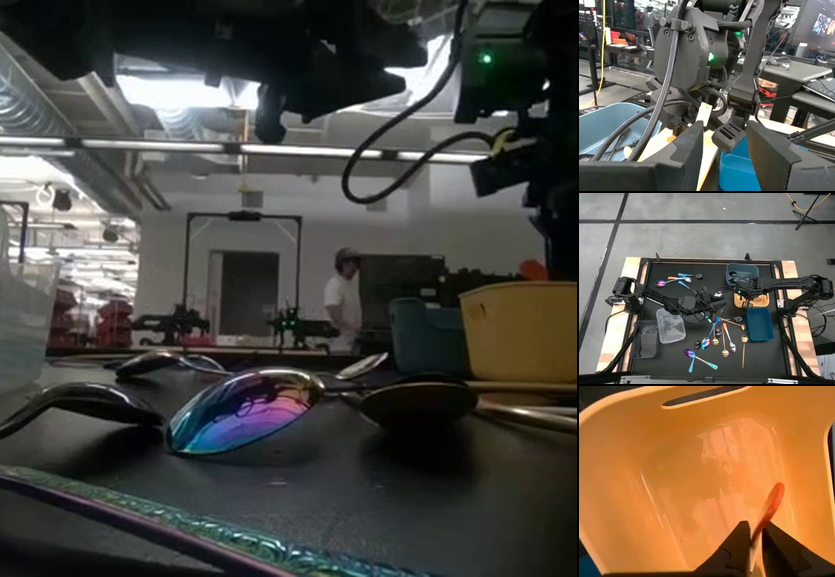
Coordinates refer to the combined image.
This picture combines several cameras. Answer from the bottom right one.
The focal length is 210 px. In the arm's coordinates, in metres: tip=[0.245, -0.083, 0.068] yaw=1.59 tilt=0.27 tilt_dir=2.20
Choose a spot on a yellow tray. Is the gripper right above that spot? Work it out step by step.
Yellow tray: at (609, 475)
Where the gripper would land: (730, 505)
Gap right in the picture ≈ -0.075 m
Gap up in the picture ≈ 0.030 m
Picture right, in the arm's axes = (cos(yaw), sin(yaw)) = (cos(1.59), sin(1.59)) = (-0.019, 1.000)
Picture up, in the arm's axes = (-sin(yaw), cos(yaw)) = (-1.000, -0.019)
Move = gap right × picture right + gap up × picture up = -0.075 × (-0.019, 1.000) + 0.030 × (-1.000, -0.019) = (-0.029, -0.076) m
New position = tip + move = (0.245, -0.083) + (-0.029, -0.076) = (0.216, -0.159) m
Distance to move = √((-0.029)² + (-0.076)²) = 0.081 m
Lined up (within 0.02 m)? 0.081 ≥ 0.02, so no
